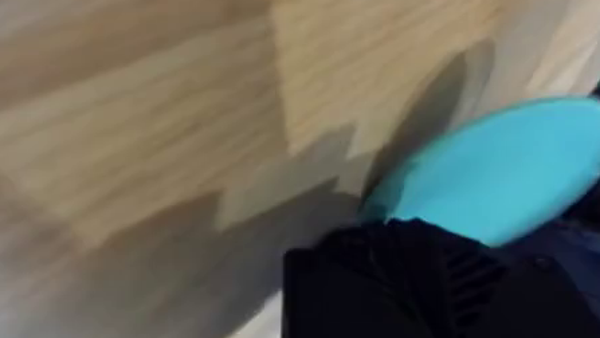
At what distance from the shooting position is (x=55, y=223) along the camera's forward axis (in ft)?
0.254

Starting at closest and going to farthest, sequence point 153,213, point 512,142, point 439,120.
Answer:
point 153,213 → point 512,142 → point 439,120

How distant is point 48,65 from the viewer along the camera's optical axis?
6.2cm

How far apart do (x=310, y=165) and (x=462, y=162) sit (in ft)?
0.229

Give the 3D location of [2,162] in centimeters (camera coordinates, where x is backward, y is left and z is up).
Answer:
(-6.4, 4.0, 0.1)

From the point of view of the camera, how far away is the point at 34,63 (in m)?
0.061

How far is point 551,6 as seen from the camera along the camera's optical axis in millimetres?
260

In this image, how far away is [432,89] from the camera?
0.621ft

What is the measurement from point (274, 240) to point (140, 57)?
0.293 ft

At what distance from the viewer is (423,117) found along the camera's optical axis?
198 mm

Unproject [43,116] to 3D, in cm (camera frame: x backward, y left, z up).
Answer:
(-6.6, 3.5, 0.7)

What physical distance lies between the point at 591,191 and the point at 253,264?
489mm

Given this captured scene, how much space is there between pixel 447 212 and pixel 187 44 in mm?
147

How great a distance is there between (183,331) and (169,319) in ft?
0.040

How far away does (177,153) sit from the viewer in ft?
0.303

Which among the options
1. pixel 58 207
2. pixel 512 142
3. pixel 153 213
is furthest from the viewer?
pixel 512 142

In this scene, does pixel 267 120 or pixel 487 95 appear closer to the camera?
pixel 267 120

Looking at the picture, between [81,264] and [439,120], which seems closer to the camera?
[81,264]

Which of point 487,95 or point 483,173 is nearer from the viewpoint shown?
point 483,173

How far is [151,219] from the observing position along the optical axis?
9.7 cm

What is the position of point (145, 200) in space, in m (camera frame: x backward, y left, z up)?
(-0.092, 0.030, -0.006)

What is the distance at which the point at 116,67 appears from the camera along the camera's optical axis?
0.071 meters
